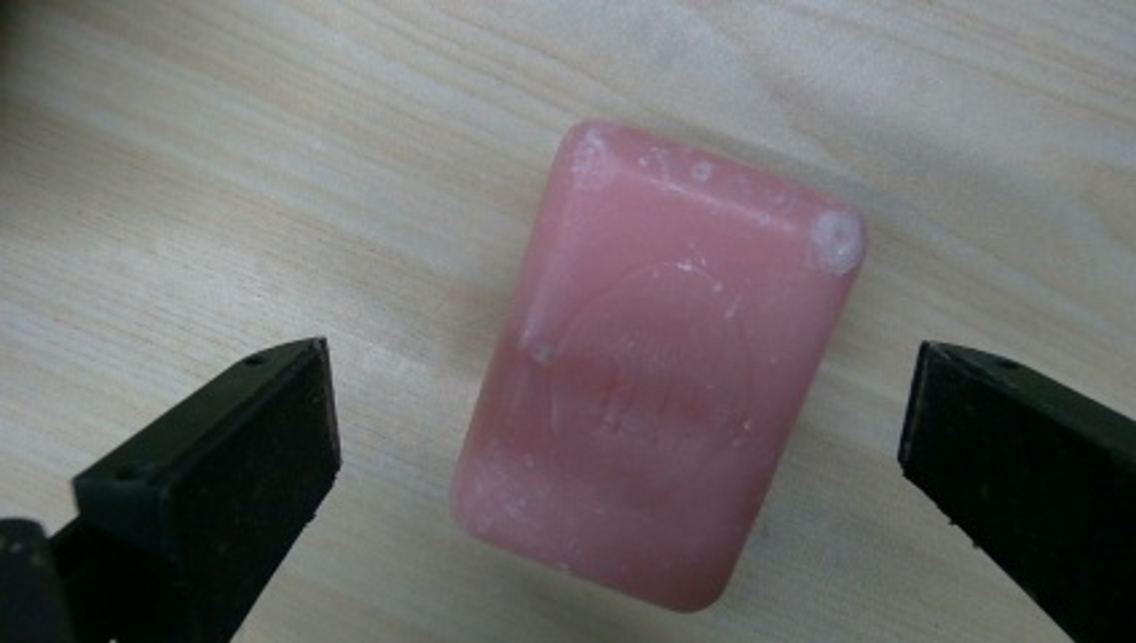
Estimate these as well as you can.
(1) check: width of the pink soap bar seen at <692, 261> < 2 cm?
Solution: No
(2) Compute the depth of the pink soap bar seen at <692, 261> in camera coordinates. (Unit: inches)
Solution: 3.6 in
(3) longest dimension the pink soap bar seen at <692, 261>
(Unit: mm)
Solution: 74 mm
